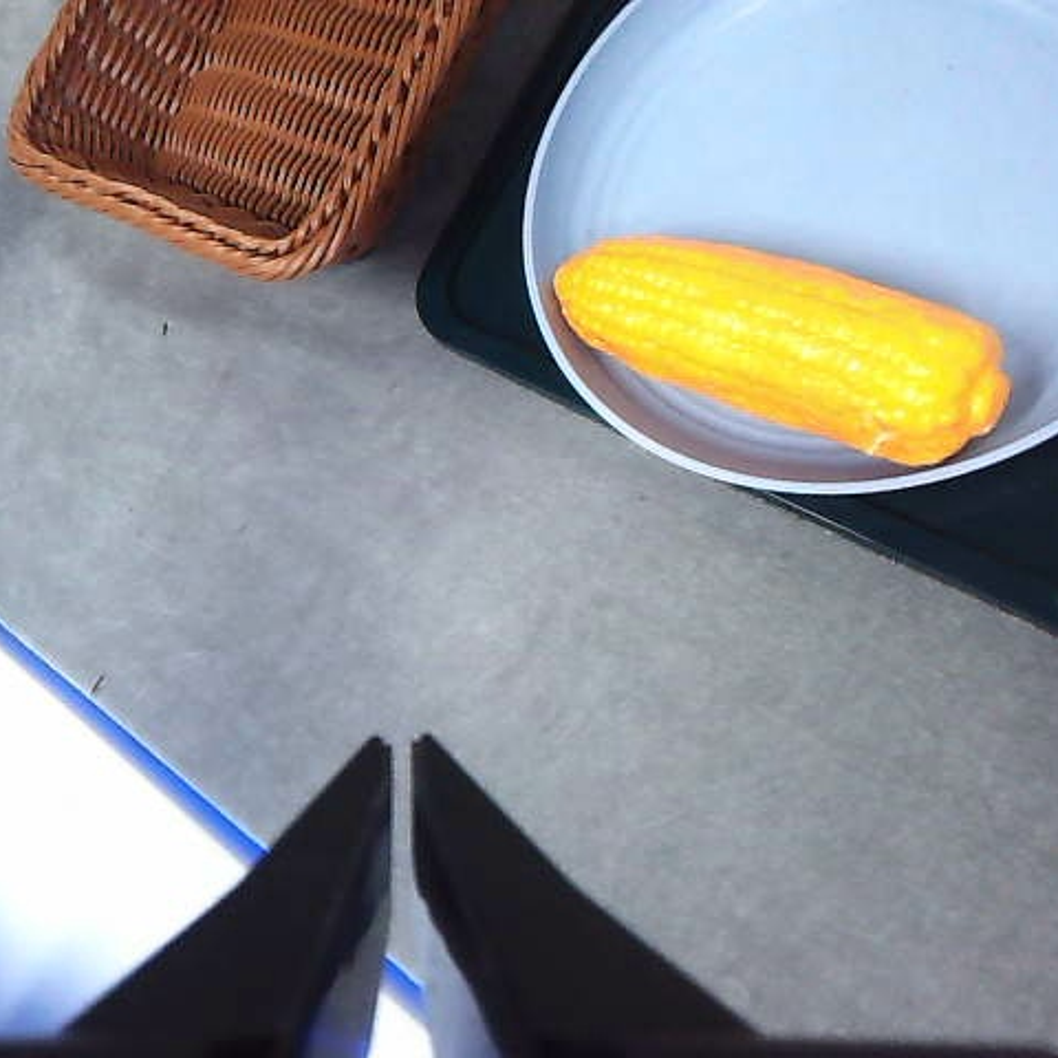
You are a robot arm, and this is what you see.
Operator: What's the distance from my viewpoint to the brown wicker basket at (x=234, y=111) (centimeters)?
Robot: 43.2
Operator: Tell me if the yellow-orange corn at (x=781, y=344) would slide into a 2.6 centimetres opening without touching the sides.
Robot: Nope
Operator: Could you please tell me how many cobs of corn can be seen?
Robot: One cob
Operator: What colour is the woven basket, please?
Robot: Brown
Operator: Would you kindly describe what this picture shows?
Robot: A gripper's two dark jaws point over a grey surface towards a woven basket and a pale round dish holding corn, which rests on a dark tray.
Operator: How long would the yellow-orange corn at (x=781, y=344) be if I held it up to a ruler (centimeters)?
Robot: 13.5
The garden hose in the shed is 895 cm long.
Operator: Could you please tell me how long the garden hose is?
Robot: 895 cm
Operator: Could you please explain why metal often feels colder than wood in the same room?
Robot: Metal conducts heat away from your skin faster than wood does.
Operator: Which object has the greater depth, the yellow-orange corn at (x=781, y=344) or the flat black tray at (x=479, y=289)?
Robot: flat black tray
